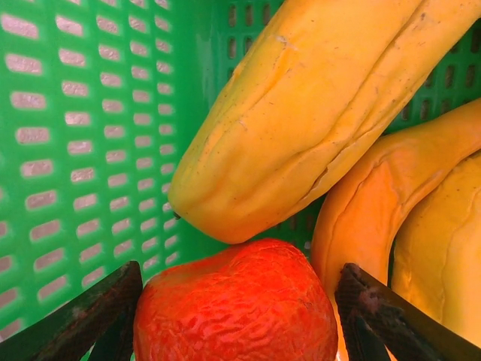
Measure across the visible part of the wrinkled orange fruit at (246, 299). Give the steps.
Physical size ≈ 5.1 cm
Edges: (139, 299), (328, 299)
Apparent size = 328 − 139 = 189 px
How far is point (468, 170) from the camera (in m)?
0.097
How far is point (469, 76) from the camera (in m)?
0.107
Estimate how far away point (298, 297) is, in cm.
7.2
